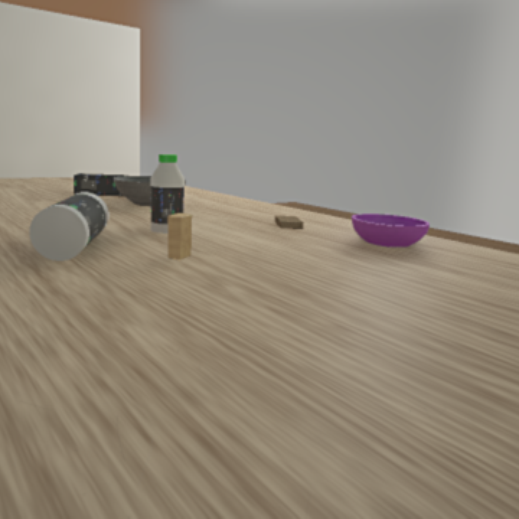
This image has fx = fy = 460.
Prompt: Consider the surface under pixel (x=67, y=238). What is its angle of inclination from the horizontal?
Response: Around 90 deg

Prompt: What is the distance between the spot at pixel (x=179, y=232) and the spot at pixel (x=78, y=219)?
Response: Around 4.9 inches

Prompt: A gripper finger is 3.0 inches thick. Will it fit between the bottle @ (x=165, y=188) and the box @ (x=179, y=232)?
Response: Yes

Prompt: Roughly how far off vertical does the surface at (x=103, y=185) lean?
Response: Around 0 deg

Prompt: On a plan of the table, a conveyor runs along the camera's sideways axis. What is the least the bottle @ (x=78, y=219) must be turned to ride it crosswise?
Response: Around 8 deg

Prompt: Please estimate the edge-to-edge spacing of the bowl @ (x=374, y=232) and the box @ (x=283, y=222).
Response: Around 3.7 inches

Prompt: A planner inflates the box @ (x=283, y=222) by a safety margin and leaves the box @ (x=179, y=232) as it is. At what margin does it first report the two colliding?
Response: Around 10.5 inches

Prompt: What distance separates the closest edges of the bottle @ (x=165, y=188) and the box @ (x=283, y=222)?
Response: Around 7.1 inches

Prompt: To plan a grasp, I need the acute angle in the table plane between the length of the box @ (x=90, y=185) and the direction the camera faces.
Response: Around 81 deg

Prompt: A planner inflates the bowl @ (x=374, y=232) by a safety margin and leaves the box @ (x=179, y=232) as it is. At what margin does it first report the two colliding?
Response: Around 11.1 inches

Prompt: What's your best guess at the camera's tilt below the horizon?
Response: Around 15 deg

